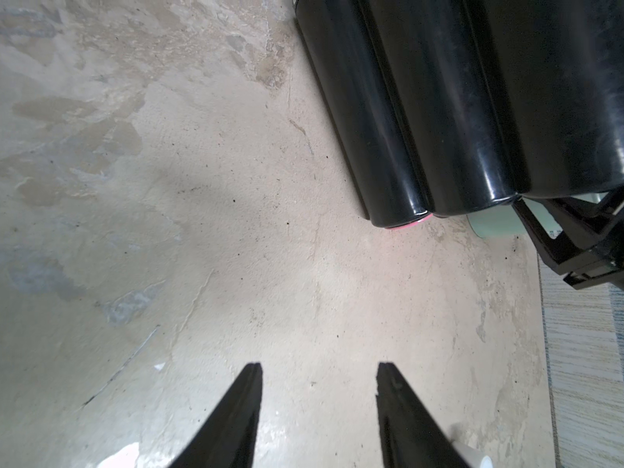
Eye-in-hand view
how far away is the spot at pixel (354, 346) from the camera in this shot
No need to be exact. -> The distance from the camera to the spot at pixel (354, 346) is 0.22 meters.
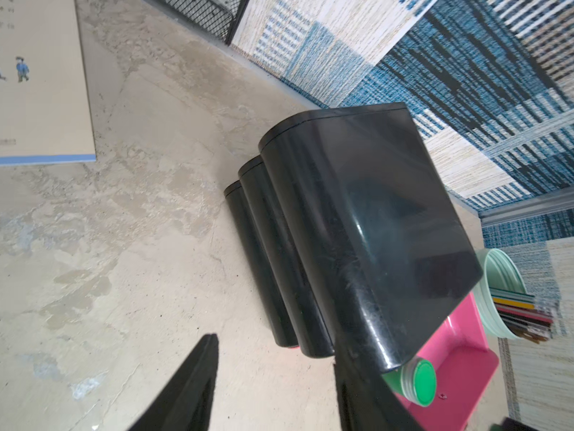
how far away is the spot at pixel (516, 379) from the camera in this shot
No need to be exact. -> The distance from the camera to the spot at pixel (516, 379) is 0.59 meters.
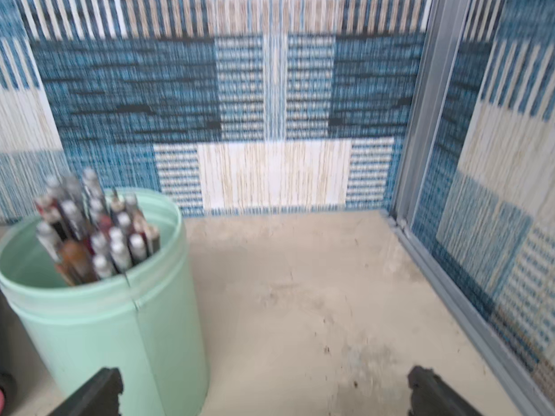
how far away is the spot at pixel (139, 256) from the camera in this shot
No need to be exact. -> The distance from the camera to the spot at pixel (139, 256) is 0.16 meters.
